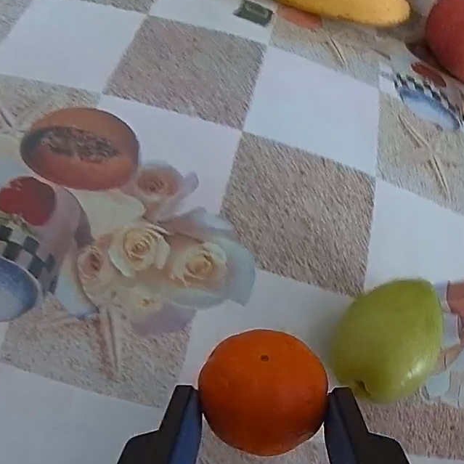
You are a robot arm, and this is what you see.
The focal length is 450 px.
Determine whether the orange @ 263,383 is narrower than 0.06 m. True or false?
True
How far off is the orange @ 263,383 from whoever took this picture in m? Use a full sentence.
The z-distance from the camera to the orange @ 263,383 is 0.11 m.
